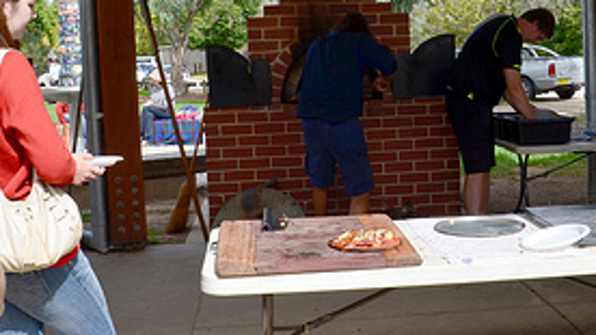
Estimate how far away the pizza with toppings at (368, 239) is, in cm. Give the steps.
Opposite edges: (328, 242), (399, 240)
Actual size ≈ 26.1 cm
Size in the image = sqrt((399 - 328)^2 + (242 - 240)^2) = 71 px
Focal length ≈ 860 px
Depth = focal length * actual size / size in the image = 860 * 26.1 / 71 = 316.1 cm
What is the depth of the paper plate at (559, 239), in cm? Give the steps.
Opposite edges: (520, 244), (590, 230)
Actual size ≈ 25.8 cm
Size in the image = sqrt((590 - 520)^2 + (244 - 230)^2) = 71 px
Depth = focal length * actual size / size in the image = 860 * 25.8 / 71 = 312.5 cm
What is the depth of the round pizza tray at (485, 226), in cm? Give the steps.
Opposite edges: (433, 226), (525, 226)
Actual size ≈ 37.0 cm
Size in the image = 525 - 433 = 92 px
Depth = focal length * actual size / size in the image = 860 * 37.0 / 92 = 345.9 cm
